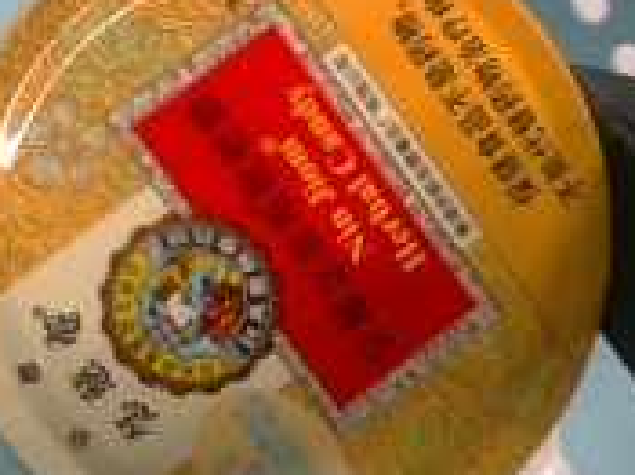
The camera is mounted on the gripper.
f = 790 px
Prompt: Estimate the true distance between the spot at column 415, row 299 and the round yellow candy tin near column 270, row 230.
Response: 1.5 centimeters

Prompt: how far away is the spot at column 165, row 103 from the camera in this shot
Response: 7.0 centimeters

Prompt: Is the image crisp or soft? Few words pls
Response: Soft and a bit blurry

Prompt: Could you estimate how far the round yellow candy tin near column 270, row 230 is from the camera?
Response: 7.3 centimeters

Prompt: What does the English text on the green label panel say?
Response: The panel is red, not green, and its English text reads "Nin Jiom Herbal Candy".

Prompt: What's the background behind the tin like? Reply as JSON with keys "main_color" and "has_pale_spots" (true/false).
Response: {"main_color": "blue", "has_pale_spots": true}

